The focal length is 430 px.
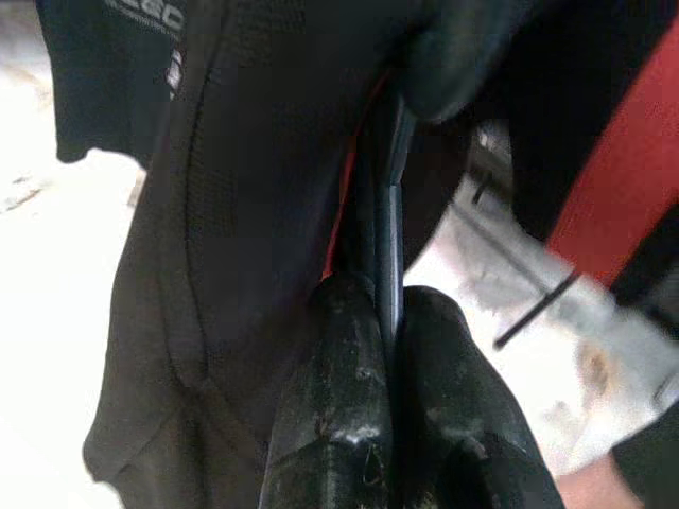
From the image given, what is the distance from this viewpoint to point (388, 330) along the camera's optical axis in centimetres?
7.7

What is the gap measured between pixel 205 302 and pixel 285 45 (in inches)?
2.19

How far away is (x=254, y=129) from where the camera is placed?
0.229 ft

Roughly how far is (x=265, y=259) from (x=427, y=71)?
4.8 cm

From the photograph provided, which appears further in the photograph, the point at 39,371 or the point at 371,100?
the point at 39,371

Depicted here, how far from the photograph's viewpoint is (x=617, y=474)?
38.3 cm

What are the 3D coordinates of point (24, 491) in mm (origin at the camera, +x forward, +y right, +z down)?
(674, -496, 361)

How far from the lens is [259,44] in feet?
0.203

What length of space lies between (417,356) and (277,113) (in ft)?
0.147

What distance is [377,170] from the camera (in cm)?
8.3

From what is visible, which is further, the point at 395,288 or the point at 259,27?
the point at 395,288

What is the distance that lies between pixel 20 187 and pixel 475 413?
44.93 inches

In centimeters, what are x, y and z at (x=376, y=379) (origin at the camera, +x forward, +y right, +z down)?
(6.2, 0.5, 1.7)

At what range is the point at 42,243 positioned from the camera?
87.6 cm

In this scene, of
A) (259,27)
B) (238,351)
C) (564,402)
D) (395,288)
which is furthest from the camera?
(564,402)

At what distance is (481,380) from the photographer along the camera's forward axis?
62mm

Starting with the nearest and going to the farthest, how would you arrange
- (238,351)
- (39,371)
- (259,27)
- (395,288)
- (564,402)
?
1. (259,27)
2. (395,288)
3. (238,351)
4. (39,371)
5. (564,402)

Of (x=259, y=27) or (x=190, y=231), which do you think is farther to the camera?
(x=190, y=231)

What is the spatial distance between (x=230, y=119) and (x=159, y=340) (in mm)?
61

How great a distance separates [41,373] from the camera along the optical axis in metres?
0.764

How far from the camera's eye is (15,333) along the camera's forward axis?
0.788 m

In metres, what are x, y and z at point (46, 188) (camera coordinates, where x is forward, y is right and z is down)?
(0.939, -0.653, -0.157)
